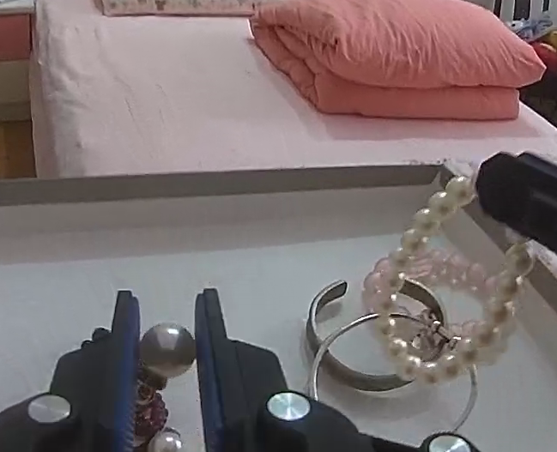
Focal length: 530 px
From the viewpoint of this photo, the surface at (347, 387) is 22.1 cm away.
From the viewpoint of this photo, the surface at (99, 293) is 23.3 cm away.
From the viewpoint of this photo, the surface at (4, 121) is 169.9 cm away.
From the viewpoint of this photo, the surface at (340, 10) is 118.6 cm away.
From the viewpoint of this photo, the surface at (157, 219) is 27.3 cm away.
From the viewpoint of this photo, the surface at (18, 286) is 22.4 cm away.
